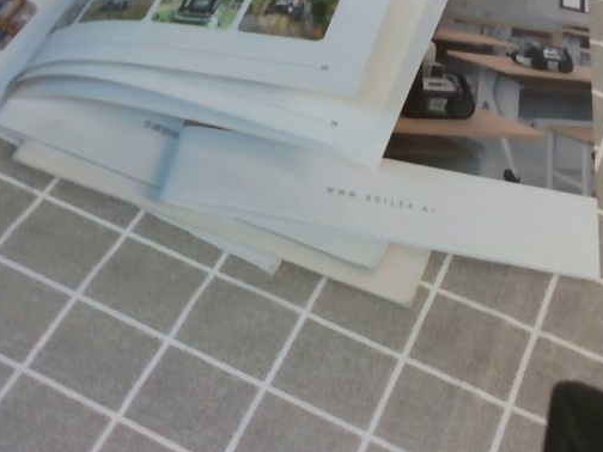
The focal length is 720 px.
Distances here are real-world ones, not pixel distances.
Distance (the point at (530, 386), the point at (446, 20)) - 219 mm
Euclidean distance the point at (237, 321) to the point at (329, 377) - 49 mm
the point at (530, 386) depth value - 318 mm
